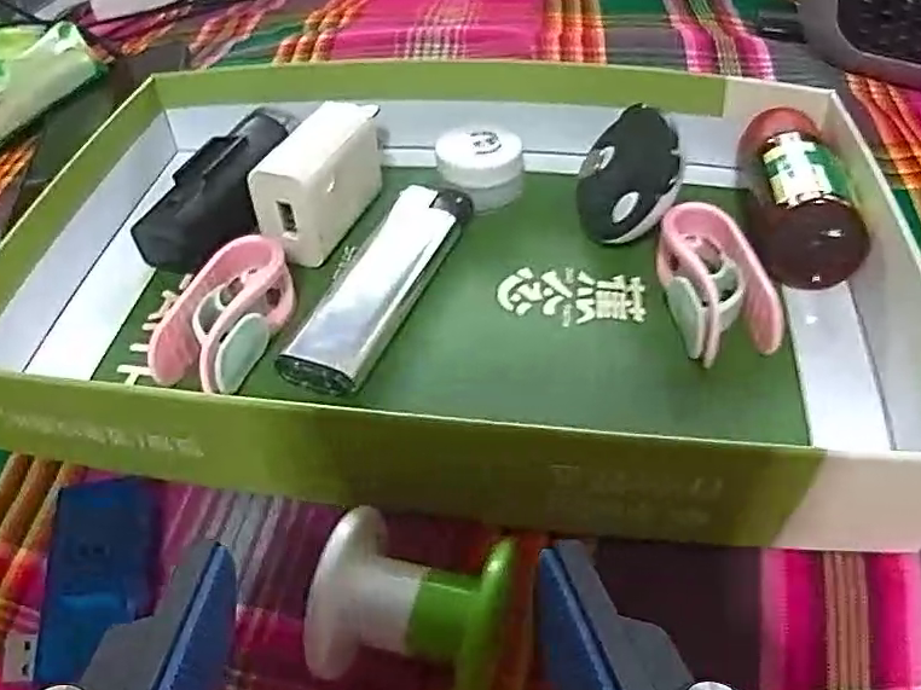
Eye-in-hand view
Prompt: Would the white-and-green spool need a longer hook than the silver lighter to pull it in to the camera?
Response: no

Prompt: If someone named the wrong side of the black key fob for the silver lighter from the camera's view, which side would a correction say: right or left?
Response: left

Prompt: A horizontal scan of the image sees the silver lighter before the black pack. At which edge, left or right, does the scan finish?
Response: left

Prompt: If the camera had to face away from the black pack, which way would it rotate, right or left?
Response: right

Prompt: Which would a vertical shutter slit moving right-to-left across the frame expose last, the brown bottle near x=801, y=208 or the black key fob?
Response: the black key fob

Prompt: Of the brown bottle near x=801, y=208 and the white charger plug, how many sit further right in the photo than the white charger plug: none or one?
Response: one

